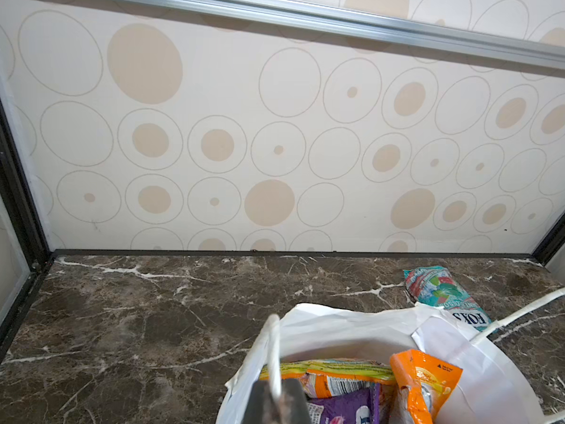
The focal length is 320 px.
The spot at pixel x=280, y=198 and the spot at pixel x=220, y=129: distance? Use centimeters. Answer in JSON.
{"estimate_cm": 18.1}
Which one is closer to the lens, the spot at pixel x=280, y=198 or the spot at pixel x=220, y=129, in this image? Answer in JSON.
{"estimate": "spot at pixel x=220, y=129"}
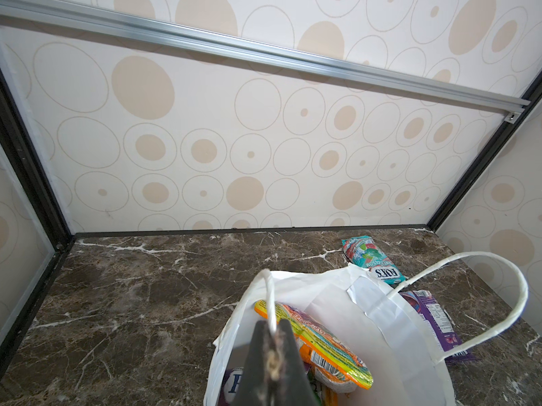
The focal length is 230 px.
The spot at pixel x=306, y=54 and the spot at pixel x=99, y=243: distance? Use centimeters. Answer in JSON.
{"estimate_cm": 59.6}
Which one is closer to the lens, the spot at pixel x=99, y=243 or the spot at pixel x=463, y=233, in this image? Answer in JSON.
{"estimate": "spot at pixel x=99, y=243"}
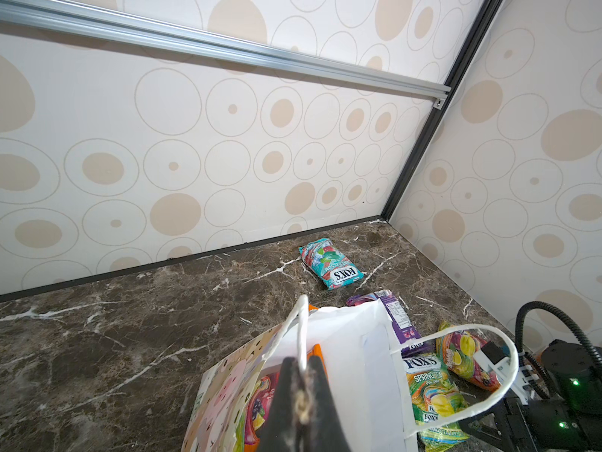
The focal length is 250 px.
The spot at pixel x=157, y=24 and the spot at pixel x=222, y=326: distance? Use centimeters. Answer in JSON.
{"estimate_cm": 47.4}
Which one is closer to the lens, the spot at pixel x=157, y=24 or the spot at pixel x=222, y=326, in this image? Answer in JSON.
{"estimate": "spot at pixel x=157, y=24"}
